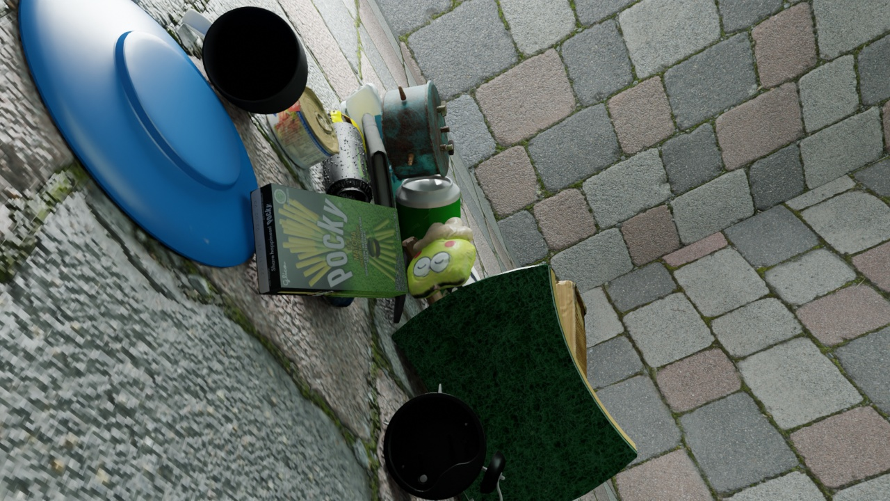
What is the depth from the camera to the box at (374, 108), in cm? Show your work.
Edges: (349, 95), (400, 185)
Physical span parallel to the image plane ≈ 16.4 cm
Span in pixels = √((400 - 349)² + (185 - 95)²) = 103 px
Focal length ≈ 640 px
Depth = focal length × physical span / span in pixels = 640 × 16.4 / 103 = 101.9 cm
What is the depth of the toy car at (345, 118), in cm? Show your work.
Edges: (328, 111), (364, 146)
Physical span parallel to the image plane ≈ 7.2 cm
Span in pixels = √((364 - 328)² + (146 - 111)²) = 50 px
Depth = focal length × physical span / span in pixels = 640 × 7.2 / 50 = 92.2 cm
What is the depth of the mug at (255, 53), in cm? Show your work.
Edges: (254, 7), (254, 113)
Physical span parallel to the image plane ≈ 9.8 cm
Span in pixels = 113 - 7 = 106 px
Depth = focal length × physical span / span in pixels = 640 × 9.8 / 106 = 59.2 cm
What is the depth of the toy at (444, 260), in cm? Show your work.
Edges: (433, 223), (432, 302)
Physical span parallel to the image plane ≈ 9.4 cm
Span in pixels = √((433 - 432)² + (302 - 223)²) = 79 px
Depth = focal length × physical span / span in pixels = 640 × 9.4 / 79 = 76.2 cm
